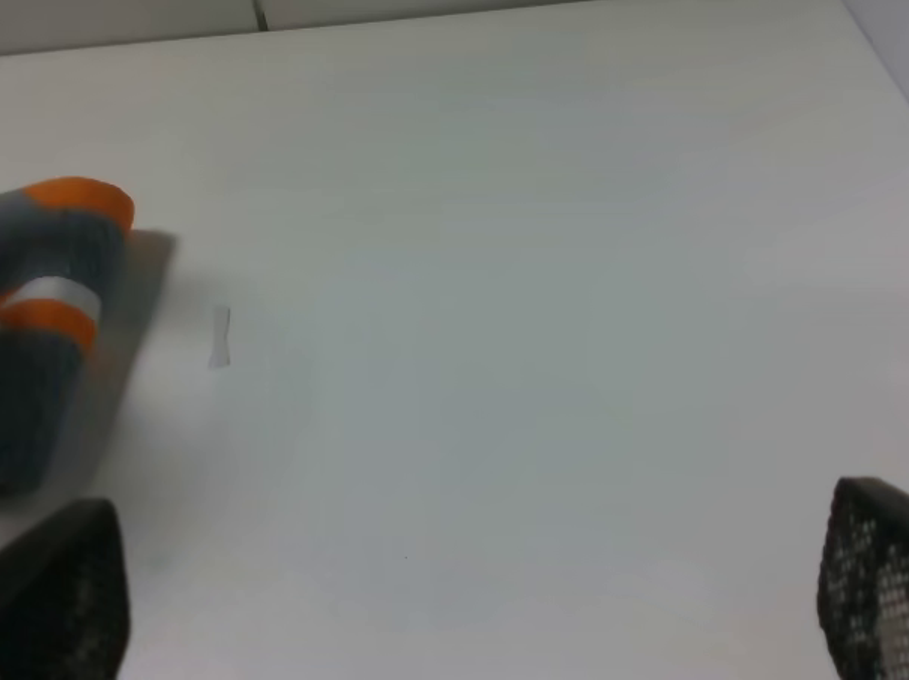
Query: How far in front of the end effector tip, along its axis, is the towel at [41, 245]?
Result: 34.0 cm
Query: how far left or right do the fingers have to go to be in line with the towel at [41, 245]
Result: 20.2 cm left
